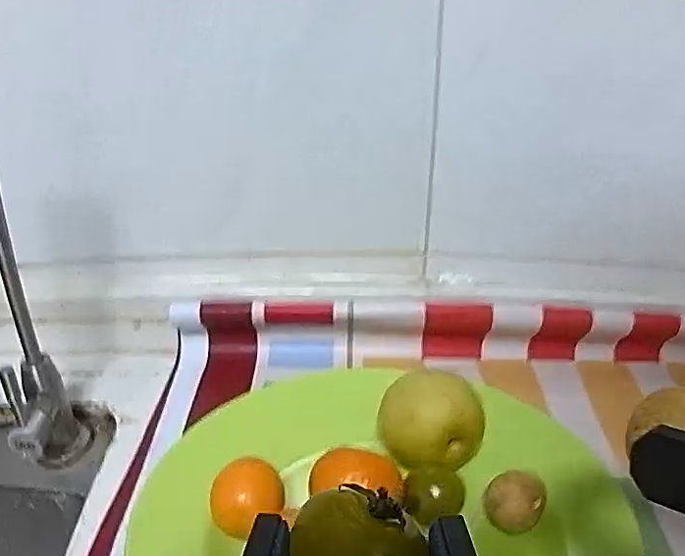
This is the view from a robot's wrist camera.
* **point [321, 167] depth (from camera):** 14 inches
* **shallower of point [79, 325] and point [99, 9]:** point [99, 9]
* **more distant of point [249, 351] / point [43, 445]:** point [249, 351]
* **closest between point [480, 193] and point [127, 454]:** point [127, 454]
